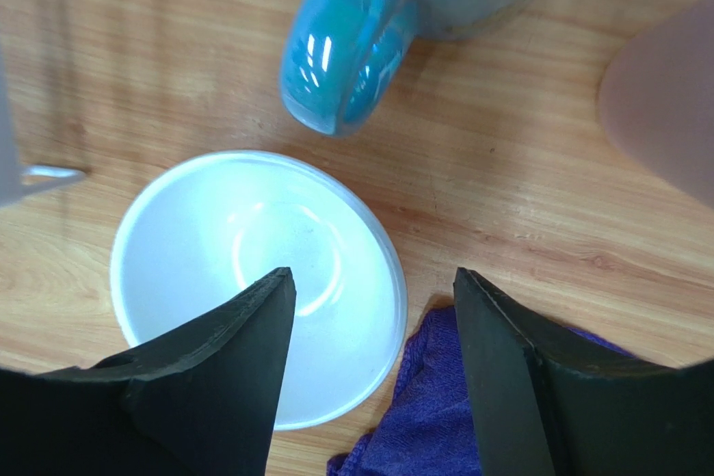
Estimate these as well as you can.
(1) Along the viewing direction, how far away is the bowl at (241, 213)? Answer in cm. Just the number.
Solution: 20.7
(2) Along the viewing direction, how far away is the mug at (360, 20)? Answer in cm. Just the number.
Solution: 9.6
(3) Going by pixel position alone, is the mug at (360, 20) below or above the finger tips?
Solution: Above
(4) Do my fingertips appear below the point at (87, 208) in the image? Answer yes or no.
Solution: Yes
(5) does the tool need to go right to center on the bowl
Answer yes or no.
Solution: No
